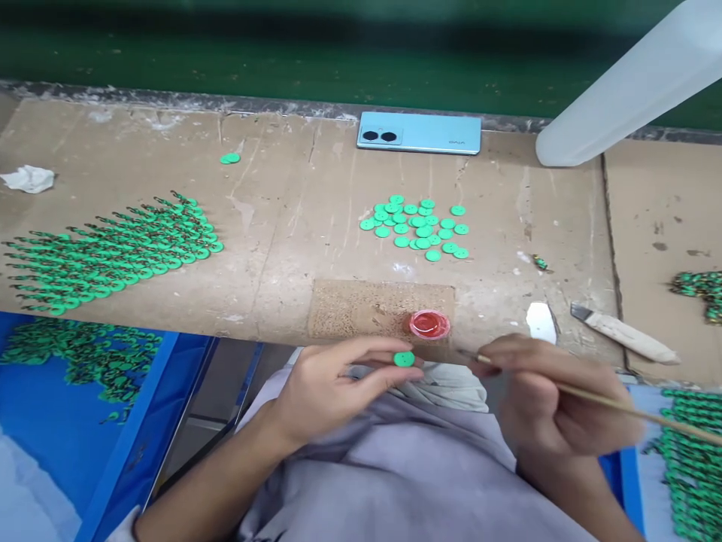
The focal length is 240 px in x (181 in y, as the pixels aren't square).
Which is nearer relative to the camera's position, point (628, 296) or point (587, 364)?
point (587, 364)

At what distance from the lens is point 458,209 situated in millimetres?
308

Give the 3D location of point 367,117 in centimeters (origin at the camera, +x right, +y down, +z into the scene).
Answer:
(0.8, -27.6, 32.4)

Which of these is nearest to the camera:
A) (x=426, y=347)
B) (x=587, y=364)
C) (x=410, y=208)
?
(x=587, y=364)

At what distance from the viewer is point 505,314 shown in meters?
0.28

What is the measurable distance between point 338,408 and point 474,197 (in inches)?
13.06

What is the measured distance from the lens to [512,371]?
0.451 feet

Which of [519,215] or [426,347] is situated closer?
[426,347]

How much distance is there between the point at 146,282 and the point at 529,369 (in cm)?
37.5

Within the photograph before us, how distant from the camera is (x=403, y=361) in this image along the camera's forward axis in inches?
7.66

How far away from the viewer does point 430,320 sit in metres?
0.27

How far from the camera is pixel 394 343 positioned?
186mm

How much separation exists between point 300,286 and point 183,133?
33.2 centimetres

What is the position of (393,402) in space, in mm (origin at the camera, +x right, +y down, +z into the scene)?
(43, 237, 330)

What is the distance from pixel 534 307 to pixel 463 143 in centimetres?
28.4

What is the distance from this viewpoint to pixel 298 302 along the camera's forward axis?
27.2 centimetres

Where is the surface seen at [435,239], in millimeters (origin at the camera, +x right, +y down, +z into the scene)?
(89, -50, 296)

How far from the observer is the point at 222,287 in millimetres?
271

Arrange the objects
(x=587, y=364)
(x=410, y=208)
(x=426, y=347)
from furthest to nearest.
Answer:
(x=410, y=208)
(x=426, y=347)
(x=587, y=364)

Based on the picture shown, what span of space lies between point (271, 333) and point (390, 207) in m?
0.24

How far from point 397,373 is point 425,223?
0.22 m

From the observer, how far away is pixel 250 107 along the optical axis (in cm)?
32.8
